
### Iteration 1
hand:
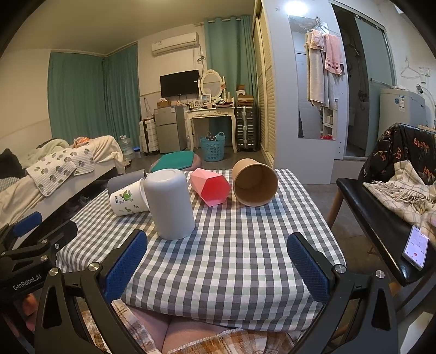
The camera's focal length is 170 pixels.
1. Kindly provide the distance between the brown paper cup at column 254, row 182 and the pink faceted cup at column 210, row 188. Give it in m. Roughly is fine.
~0.11 m.
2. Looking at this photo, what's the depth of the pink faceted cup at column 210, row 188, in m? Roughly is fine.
~0.32 m.

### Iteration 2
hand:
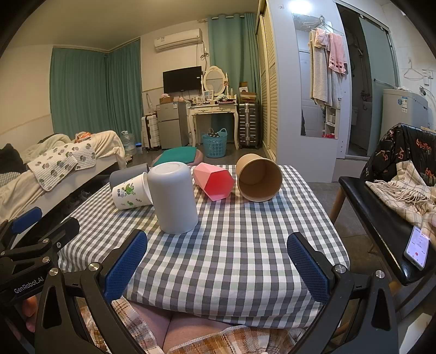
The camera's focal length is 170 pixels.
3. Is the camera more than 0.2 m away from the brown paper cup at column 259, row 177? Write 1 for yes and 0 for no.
1
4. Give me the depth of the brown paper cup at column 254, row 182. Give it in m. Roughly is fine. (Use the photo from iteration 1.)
~0.38 m.
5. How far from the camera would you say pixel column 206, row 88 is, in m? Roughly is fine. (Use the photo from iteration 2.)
~2.48 m.
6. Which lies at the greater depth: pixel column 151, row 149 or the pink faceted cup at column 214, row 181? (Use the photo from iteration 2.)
Pixel column 151, row 149.
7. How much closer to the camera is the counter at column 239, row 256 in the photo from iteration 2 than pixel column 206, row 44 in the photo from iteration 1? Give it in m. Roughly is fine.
1.95 m.
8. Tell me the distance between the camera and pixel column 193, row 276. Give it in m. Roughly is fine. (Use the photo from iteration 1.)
~0.19 m.
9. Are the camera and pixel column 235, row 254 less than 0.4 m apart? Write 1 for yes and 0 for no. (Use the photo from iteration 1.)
1
